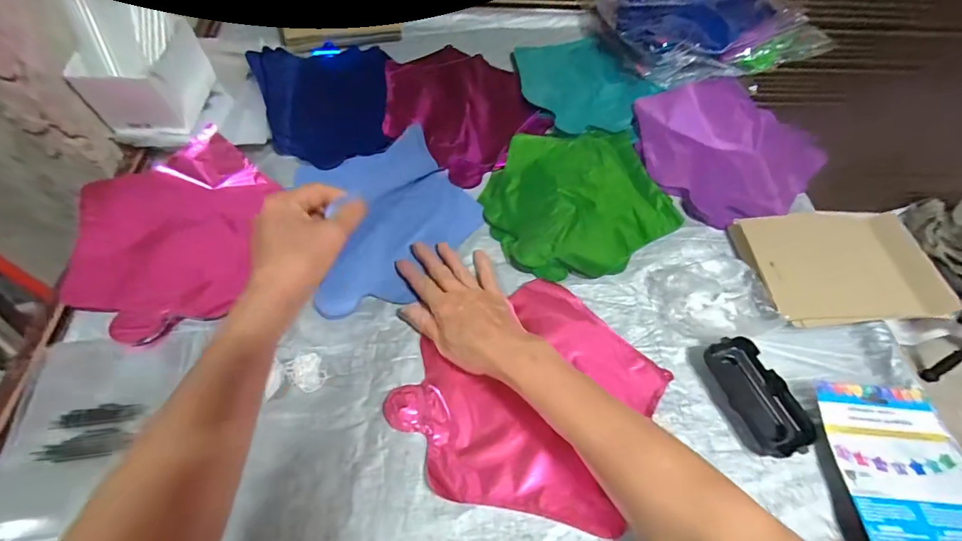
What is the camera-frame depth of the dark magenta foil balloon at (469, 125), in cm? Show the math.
Edge pixels: (385, 67), (509, 145)
Real size across the line of sight ≈ 21.8 cm
Apparent size = √((509 - 385)² + (145 - 67)²) = 146 px
Focal length ≈ 420 px
Depth = focal length · real size / apparent size = 420 · 21.8 / 146 = 62.7 cm
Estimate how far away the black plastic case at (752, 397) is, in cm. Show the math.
Edge pixels: (721, 338), (798, 451)
Real size across the line of sight ≈ 13.1 cm
Apparent size = √((798 - 721)² + (451 - 338)²) = 137 px
Depth = focal length · real size / apparent size = 420 · 13.1 / 137 = 40.2 cm
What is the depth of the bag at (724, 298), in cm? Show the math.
Edge pixels: (647, 274), (785, 323)
Real size across the line of sight ≈ 15.9 cm
Apparent size = √((785 - 647)² + (323 - 274)²) = 146 px
Depth = focal length · real size / apparent size = 420 · 15.9 / 146 = 45.7 cm
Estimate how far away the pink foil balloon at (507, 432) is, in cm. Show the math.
Edge pixels: (419, 342), (653, 413)
Real size across the line of sight ≈ 23.6 cm
Apparent size = √((653 - 419)² + (413 - 342)²) = 245 px
Depth = focal length · real size / apparent size = 420 · 23.6 / 245 = 40.5 cm
